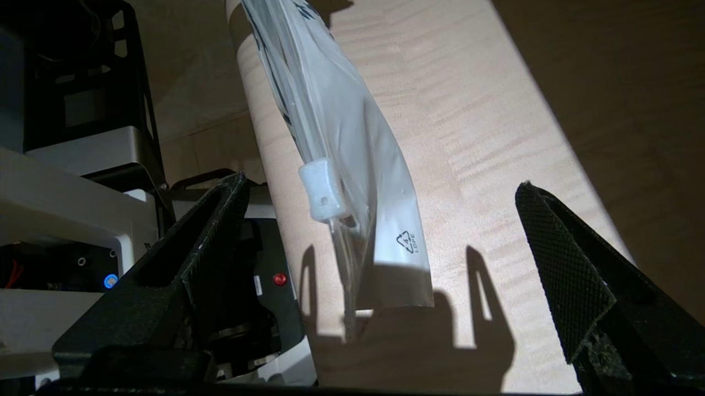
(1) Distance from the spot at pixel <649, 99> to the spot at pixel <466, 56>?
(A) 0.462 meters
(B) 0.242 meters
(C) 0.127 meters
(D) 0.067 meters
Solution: C
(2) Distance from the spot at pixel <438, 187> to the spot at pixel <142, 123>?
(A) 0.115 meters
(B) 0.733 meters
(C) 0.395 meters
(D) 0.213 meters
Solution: C
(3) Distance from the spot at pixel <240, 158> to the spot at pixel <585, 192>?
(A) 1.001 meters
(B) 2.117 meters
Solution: A
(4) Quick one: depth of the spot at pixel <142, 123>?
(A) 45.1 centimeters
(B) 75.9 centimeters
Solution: A
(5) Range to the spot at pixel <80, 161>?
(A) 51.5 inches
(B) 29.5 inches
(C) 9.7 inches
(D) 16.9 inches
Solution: D
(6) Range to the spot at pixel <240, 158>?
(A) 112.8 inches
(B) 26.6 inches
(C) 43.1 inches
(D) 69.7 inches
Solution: C
